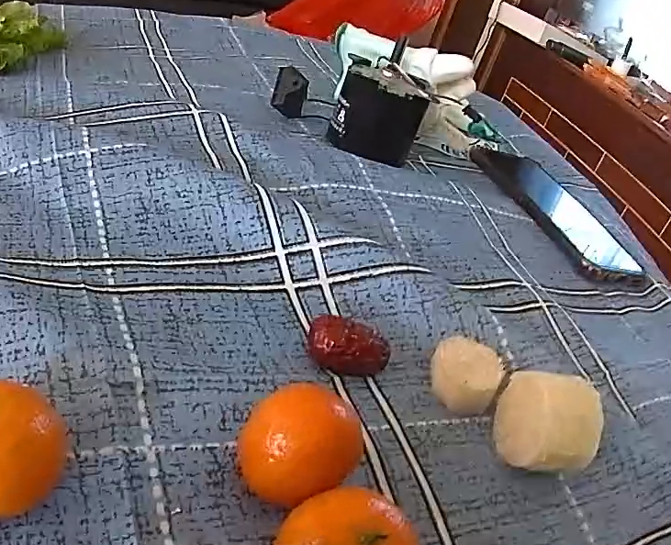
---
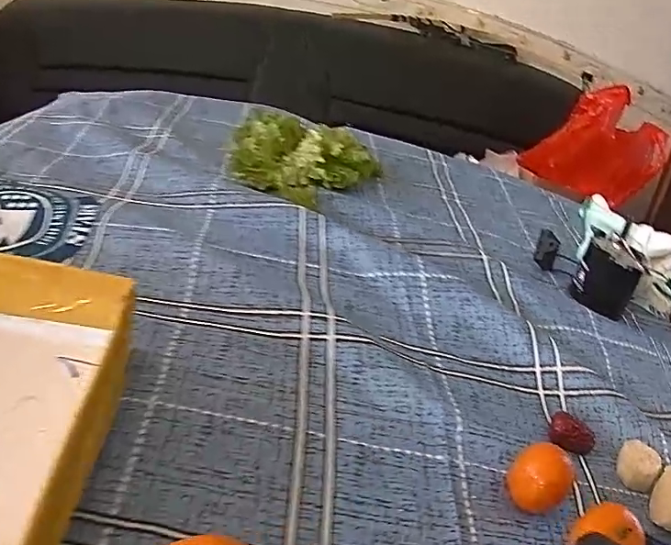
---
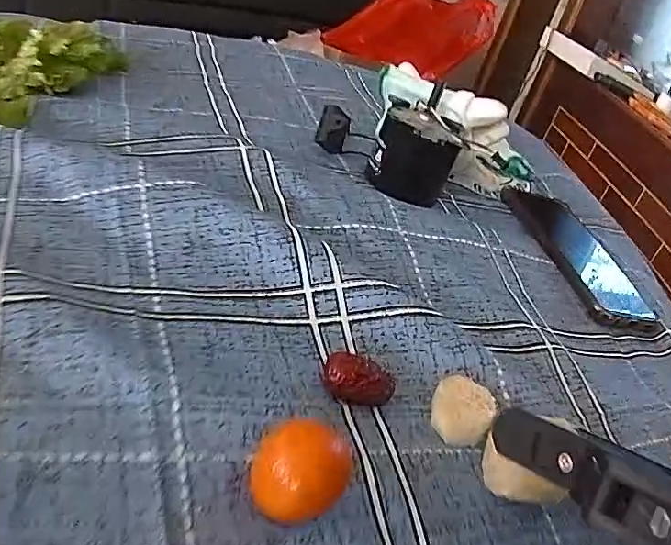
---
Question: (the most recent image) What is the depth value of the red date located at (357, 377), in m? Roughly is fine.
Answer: 0.22 m

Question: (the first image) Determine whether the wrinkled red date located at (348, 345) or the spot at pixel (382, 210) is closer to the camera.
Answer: The wrinkled red date located at (348, 345)

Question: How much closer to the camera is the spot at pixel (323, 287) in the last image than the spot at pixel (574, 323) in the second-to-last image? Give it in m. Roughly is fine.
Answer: 0.14 m

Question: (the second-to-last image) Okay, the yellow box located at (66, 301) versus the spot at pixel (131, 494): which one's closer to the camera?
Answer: The spot at pixel (131, 494)

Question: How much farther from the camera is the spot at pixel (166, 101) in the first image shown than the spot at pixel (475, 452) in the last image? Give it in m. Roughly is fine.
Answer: 0.09 m

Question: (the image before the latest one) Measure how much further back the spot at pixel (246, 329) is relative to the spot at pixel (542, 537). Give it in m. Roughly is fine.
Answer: 0.08 m

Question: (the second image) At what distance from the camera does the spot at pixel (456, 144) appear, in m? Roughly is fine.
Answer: 1.52 m

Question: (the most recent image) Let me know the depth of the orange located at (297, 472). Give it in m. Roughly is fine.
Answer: 0.16 m

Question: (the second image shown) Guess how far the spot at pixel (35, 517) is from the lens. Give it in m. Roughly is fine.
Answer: 0.14 m

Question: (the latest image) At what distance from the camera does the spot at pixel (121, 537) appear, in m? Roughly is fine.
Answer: 0.15 m

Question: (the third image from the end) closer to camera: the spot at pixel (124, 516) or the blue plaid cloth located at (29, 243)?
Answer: The spot at pixel (124, 516)

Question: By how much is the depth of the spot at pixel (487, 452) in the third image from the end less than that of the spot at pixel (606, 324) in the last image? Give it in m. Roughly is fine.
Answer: 0.17 m

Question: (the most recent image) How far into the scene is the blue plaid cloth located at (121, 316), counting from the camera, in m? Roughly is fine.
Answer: 0.22 m

